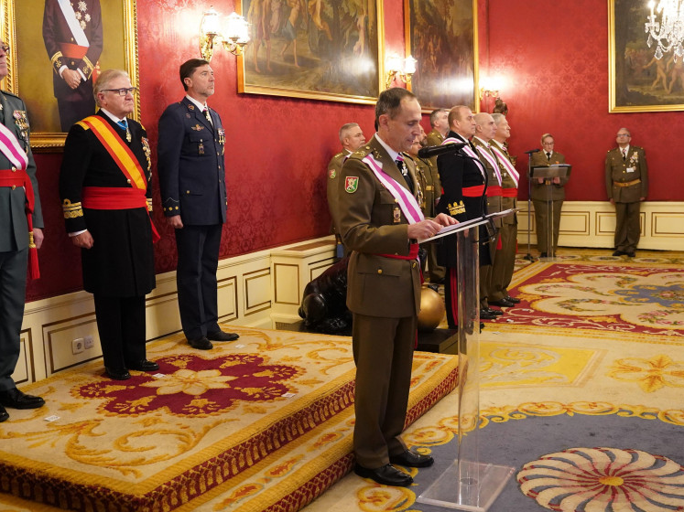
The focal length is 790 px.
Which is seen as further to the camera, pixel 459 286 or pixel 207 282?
pixel 207 282

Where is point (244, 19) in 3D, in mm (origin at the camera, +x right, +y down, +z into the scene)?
(-690, -1667, 5566)

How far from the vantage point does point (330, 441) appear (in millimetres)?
3410

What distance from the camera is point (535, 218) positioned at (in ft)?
34.6

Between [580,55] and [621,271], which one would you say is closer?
[621,271]

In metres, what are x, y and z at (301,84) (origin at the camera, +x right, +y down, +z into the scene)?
(-0.33, -1.42, 6.55)

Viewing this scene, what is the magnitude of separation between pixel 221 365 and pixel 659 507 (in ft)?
7.51

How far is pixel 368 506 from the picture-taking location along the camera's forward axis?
9.74ft

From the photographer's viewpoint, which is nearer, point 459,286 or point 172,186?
point 459,286

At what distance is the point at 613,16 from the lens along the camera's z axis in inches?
409

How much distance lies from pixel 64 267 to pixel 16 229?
852 millimetres

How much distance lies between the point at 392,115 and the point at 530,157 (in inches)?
312

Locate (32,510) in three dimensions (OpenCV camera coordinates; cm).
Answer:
(-111, 91, 281)

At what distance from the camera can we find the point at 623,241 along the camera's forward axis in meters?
10.3

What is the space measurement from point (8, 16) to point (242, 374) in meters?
2.14

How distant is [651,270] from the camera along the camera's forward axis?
859 cm

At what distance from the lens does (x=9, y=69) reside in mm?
3890

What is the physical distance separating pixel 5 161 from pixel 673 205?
894cm

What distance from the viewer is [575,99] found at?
10.7 meters

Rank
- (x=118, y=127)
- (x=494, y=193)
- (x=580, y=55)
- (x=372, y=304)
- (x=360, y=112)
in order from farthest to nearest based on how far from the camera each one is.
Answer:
(x=580, y=55) → (x=360, y=112) → (x=494, y=193) → (x=118, y=127) → (x=372, y=304)

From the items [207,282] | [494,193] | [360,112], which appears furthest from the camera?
[360,112]

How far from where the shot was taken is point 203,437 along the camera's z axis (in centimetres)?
316

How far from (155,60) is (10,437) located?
2.62 meters
